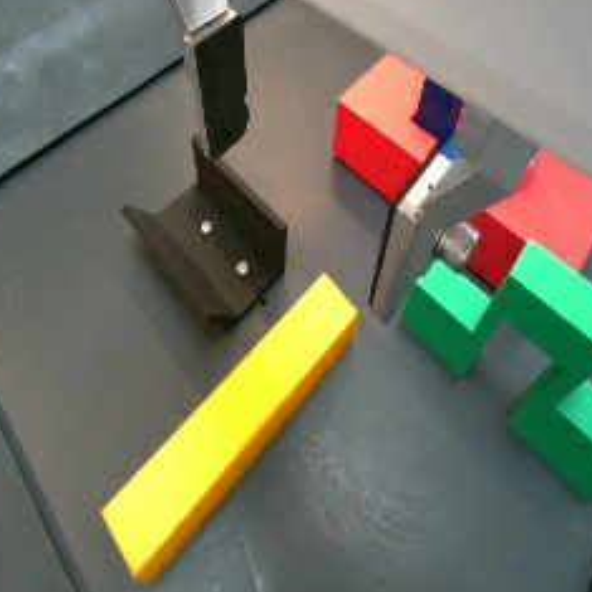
The camera sees the fixture at [210, 248] at a depth of 360 millimeters.
The camera depth at the green arch-shaped block at [530, 333] is 252 millimeters.
In this image, the depth of the point at [457, 301] is roughly 299 millimeters.
Between the point at [316, 311] and the point at [177, 243], the nearer to the camera turns out to be the point at [316, 311].
The distance between the camera and the point at [124, 104] comes out to 451 millimeters.
